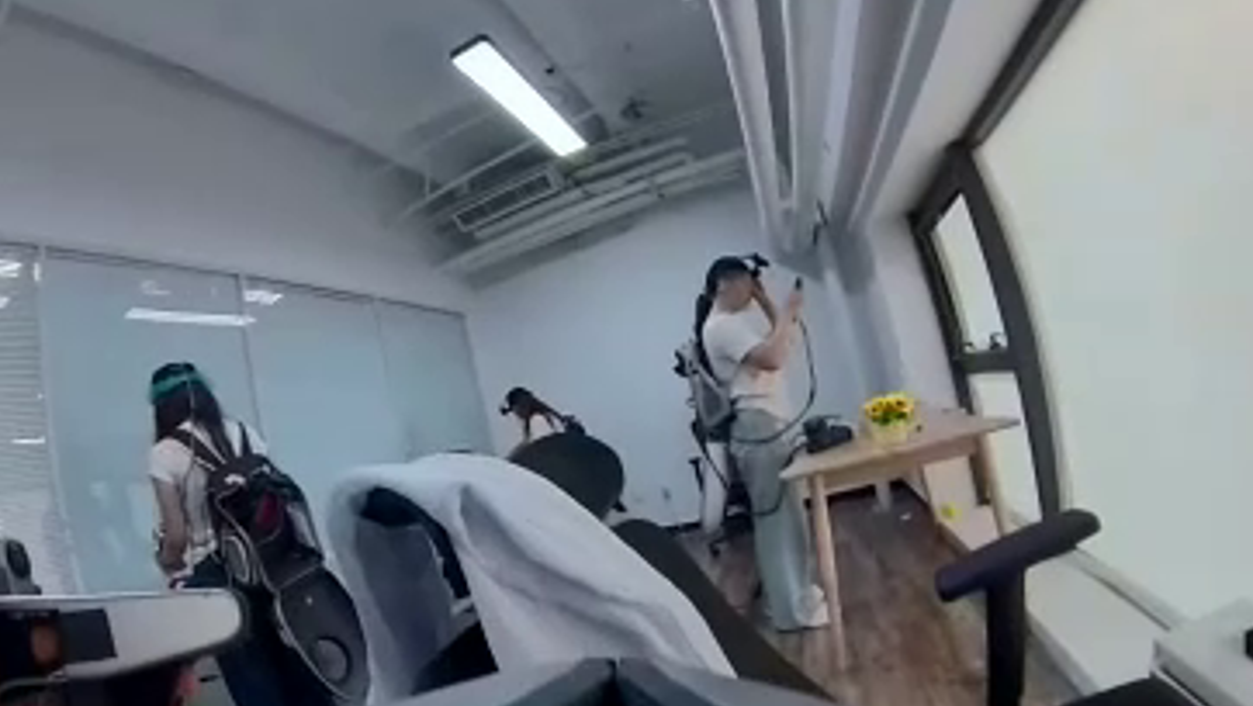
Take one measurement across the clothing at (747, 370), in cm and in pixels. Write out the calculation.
Physical span ≈ 39.9 cm
Edge pixels: (731, 314), (758, 407)
Span in the image = √((758 - 731)² + (407 - 314)²) = 97 px
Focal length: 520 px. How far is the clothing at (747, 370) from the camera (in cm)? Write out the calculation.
Distance = focal length · physical span / span in the image = 520 · 39.9 / 97 = 213.9 cm
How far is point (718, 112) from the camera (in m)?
3.55
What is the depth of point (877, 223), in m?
2.71
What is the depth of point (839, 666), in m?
1.64
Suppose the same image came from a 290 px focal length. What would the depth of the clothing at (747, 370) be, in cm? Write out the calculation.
Distance = focal length · physical span / span in the image = 290 · 39.9 / 97 = 119.3 cm
